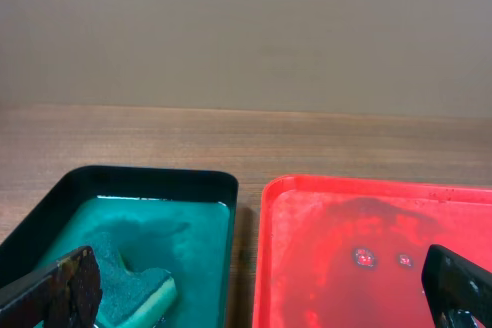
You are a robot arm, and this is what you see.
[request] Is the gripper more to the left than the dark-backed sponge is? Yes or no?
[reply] no
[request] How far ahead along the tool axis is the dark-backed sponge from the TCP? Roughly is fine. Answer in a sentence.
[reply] The along-axis distance from the fingertips to the dark-backed sponge works out to 102mm.
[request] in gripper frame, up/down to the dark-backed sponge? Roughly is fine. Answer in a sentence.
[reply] In gripper coordinates, the vertical delta from the gripper's pointing axis to the dark-backed sponge is 136mm down.
